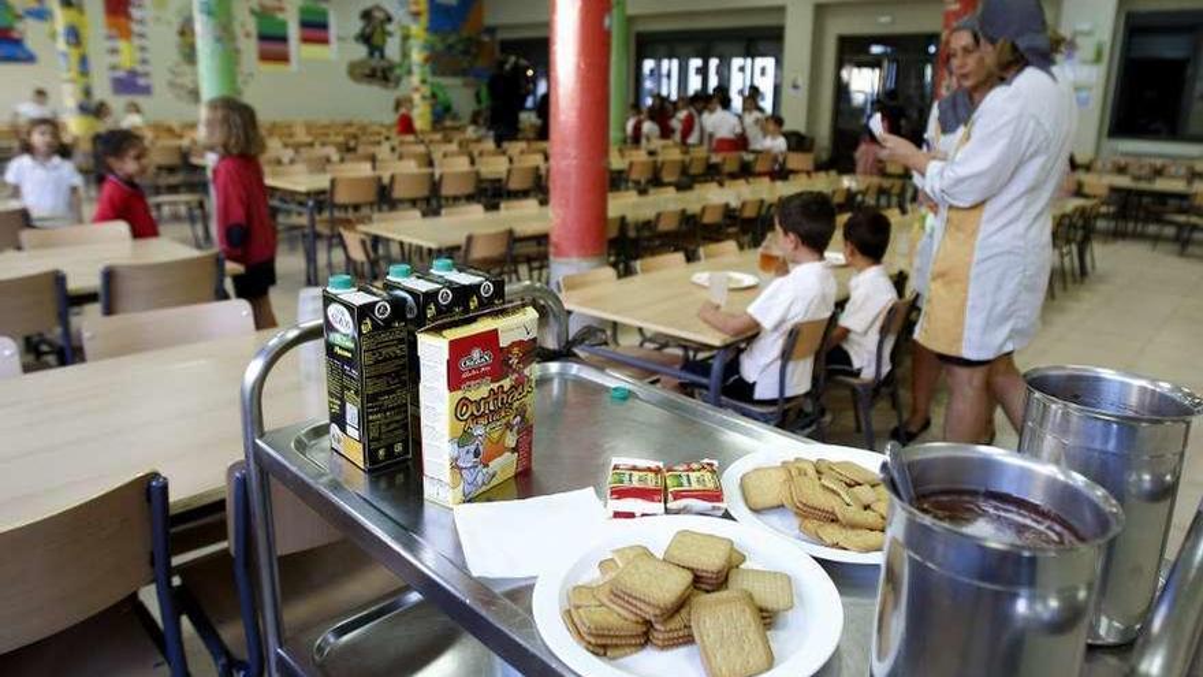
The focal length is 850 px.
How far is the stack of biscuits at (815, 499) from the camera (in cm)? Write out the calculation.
Edge pixels: (740, 491), (887, 509)
Actual size: about 18.1 cm
Apparent size = sqrt((887 - 740)^2 + (509 - 491)^2) = 148 px
Depth = focal length * actual size / apparent size = 850 * 18.1 / 148 = 104.0 cm
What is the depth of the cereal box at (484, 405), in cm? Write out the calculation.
Edge pixels: (476, 314), (476, 498)
Actual size: about 23.5 cm
Apparent size = 498 - 314 = 184 px
Depth = focal length * actual size / apparent size = 850 * 23.5 / 184 = 108.6 cm
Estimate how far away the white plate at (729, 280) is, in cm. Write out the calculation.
Edge pixels: (690, 278), (759, 282)
Actual size: about 29.4 cm
Apparent size = sqrt((759 - 690)^2 + (282 - 278)^2) = 69 px
Depth = focal length * actual size / apparent size = 850 * 29.4 / 69 = 362.2 cm
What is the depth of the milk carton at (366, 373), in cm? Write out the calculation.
Edge pixels: (364, 285), (370, 471)
Actual size: about 24.9 cm
Apparent size = sqrt((370 - 364)^2 + (471 - 285)^2) = 186 px
Depth = focal length * actual size / apparent size = 850 * 24.9 / 186 = 113.8 cm
